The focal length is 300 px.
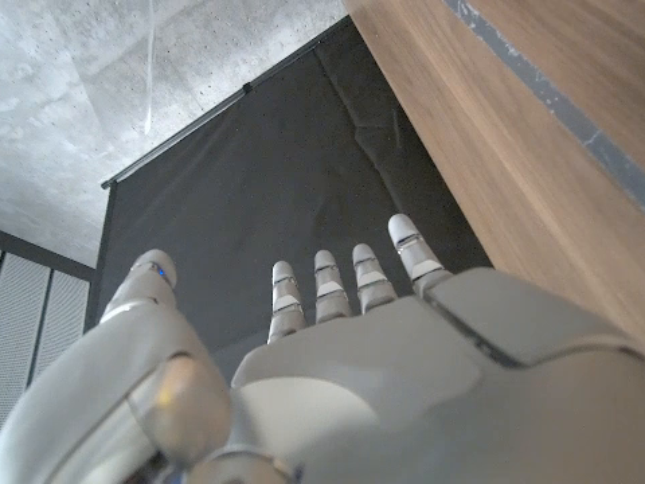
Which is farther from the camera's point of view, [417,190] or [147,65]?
[147,65]

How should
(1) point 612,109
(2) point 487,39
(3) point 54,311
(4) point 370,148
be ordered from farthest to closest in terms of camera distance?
(3) point 54,311 → (4) point 370,148 → (2) point 487,39 → (1) point 612,109

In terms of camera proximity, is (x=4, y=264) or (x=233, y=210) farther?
(x=4, y=264)

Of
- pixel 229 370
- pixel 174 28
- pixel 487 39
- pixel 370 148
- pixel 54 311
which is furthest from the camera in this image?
pixel 54 311

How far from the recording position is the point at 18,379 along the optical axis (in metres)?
0.967

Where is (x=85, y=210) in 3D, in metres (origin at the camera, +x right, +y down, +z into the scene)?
(-0.975, -0.119, 1.123)

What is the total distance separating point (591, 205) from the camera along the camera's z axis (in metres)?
0.246

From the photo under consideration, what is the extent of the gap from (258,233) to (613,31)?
21.21 inches

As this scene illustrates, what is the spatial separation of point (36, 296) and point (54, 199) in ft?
1.330

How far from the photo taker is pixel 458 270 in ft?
1.619

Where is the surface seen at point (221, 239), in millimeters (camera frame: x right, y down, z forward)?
(-233, -4, 657)

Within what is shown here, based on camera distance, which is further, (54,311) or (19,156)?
(54,311)

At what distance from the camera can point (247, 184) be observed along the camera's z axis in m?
0.708

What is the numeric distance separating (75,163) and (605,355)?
1323mm

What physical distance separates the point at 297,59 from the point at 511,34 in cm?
72.7

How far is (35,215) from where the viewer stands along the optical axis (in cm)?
107.1

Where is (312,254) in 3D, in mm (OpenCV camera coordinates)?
(-22, 23, 563)

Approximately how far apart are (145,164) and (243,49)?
0.451 meters

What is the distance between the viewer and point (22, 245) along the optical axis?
113.1cm

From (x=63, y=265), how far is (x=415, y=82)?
1587 millimetres

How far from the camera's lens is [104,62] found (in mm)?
782

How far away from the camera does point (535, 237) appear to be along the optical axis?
1.091ft

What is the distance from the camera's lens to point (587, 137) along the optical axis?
22.8cm
